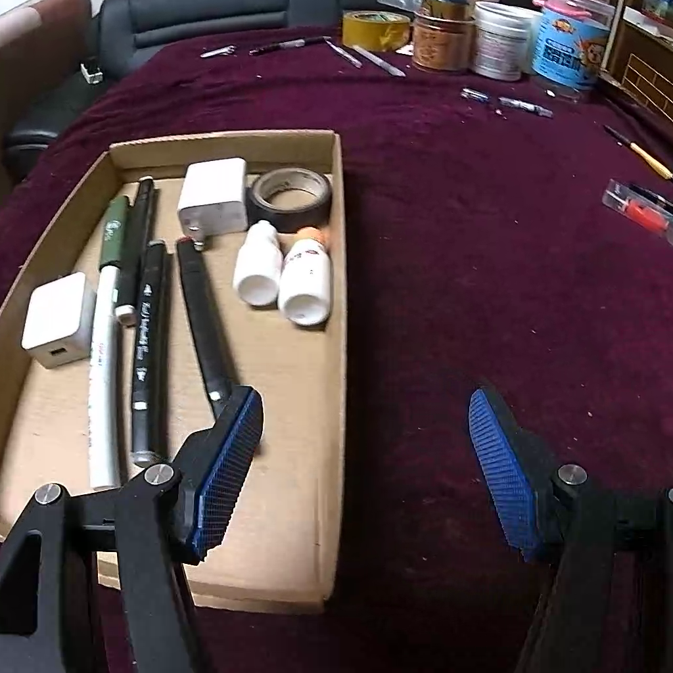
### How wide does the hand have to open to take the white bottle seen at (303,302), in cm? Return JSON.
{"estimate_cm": 2.7}

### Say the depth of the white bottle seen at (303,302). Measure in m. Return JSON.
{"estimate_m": 0.204}

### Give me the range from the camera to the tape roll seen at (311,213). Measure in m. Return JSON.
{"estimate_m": 0.263}

